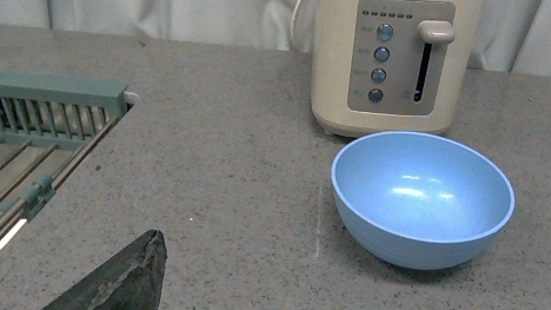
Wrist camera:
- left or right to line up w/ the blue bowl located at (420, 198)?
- Easy: right.
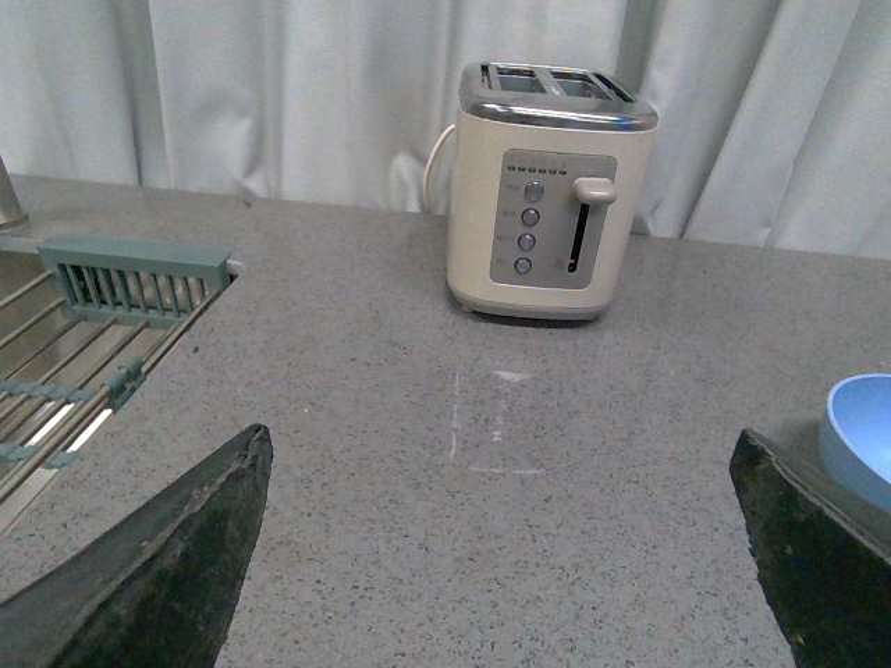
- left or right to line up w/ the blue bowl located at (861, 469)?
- Easy: right.
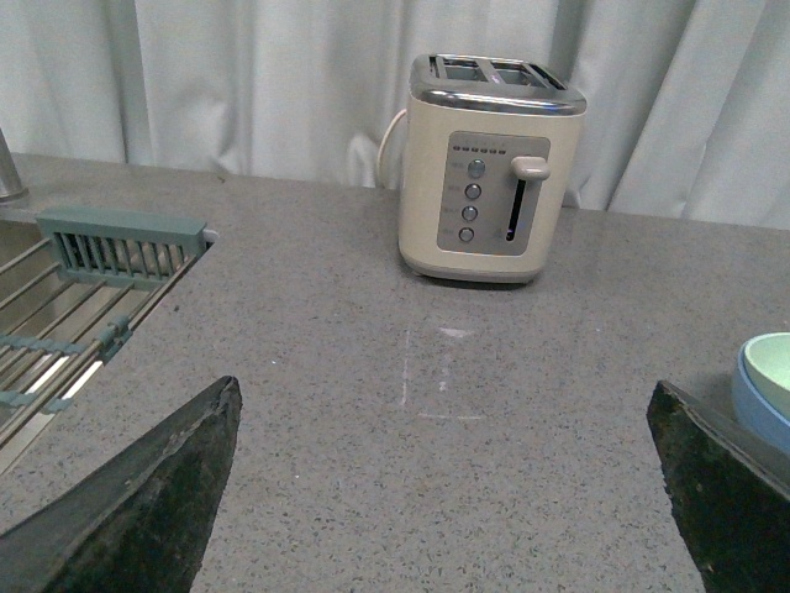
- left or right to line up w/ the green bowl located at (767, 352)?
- Easy: right.
